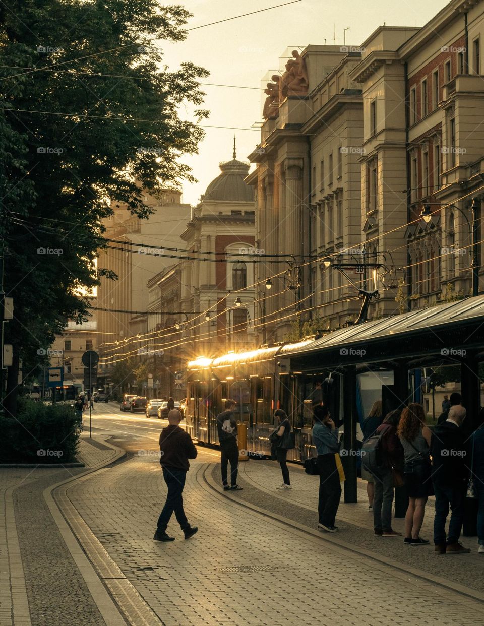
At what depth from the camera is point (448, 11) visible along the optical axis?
45.6 meters

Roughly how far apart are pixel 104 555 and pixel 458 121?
35.4 metres

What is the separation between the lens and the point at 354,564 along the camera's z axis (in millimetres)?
11828

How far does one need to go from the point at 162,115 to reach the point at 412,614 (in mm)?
26066

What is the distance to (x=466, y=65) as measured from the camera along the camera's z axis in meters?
44.9

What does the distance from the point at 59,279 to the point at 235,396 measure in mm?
6606

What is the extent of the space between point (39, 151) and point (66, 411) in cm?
711

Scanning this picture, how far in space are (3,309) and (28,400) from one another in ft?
27.1

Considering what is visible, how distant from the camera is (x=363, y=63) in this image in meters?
54.7

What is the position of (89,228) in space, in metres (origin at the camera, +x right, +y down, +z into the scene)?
(-4.68, -2.59, 32.12)

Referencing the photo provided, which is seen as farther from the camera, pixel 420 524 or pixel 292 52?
pixel 292 52

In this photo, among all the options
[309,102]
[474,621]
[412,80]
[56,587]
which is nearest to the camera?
[474,621]

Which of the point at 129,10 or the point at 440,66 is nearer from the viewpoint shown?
the point at 129,10

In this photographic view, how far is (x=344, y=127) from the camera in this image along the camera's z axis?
6212cm

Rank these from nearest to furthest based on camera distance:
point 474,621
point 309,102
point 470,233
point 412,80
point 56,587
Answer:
1. point 474,621
2. point 56,587
3. point 470,233
4. point 412,80
5. point 309,102

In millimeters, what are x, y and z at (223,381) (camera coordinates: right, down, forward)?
(-638, 2323, 35344)

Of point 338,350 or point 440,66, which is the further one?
point 440,66

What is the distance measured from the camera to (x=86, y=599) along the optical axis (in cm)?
965

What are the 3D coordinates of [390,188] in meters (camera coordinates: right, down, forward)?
(7.37, -6.20, 52.00)

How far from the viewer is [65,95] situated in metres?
28.6

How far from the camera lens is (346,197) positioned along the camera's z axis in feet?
200

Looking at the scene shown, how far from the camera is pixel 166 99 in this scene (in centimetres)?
3475

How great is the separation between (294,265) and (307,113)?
11296 mm
